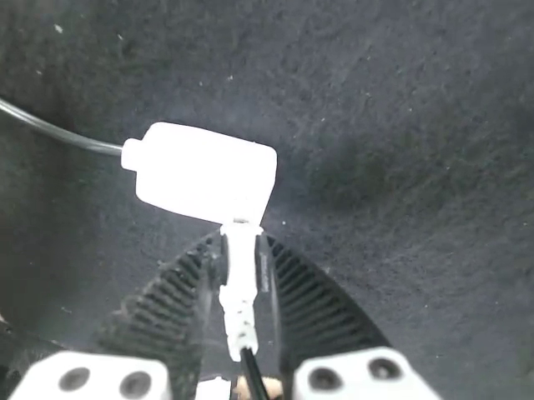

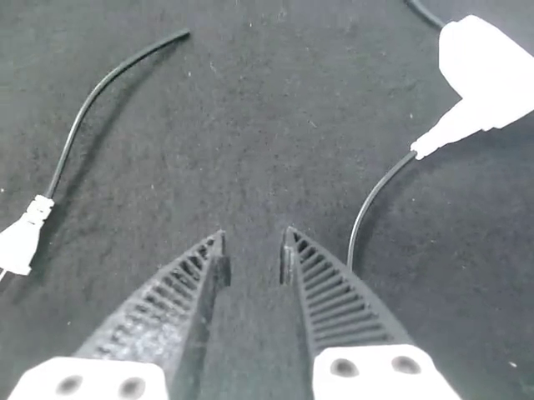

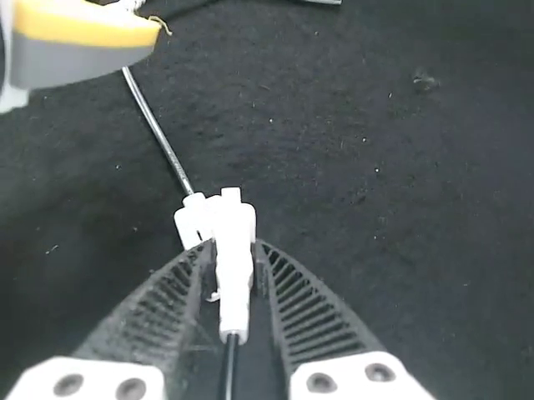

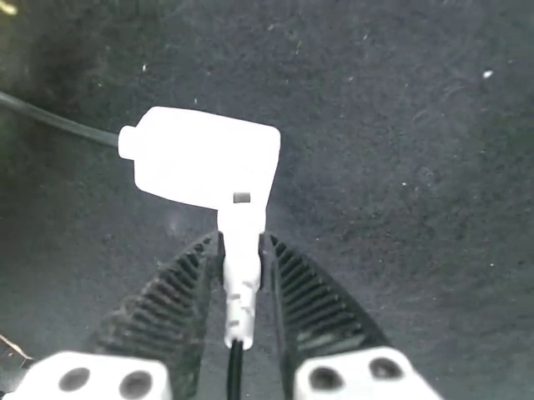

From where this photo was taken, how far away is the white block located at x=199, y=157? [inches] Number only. 5.1
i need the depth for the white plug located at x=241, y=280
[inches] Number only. 4.7
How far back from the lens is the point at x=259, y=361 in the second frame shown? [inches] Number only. 6.5
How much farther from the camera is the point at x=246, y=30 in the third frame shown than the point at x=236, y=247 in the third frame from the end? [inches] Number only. 2.9
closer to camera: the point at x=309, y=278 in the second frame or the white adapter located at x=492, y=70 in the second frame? point at x=309, y=278 in the second frame
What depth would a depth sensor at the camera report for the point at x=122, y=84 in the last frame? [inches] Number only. 5.2
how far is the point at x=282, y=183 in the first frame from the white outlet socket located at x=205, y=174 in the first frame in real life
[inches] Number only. 1.3
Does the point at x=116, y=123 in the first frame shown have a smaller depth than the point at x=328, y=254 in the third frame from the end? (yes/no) No
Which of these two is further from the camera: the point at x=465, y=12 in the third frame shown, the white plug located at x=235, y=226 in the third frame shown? point at x=465, y=12 in the third frame shown
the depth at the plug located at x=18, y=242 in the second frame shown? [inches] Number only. 7.5
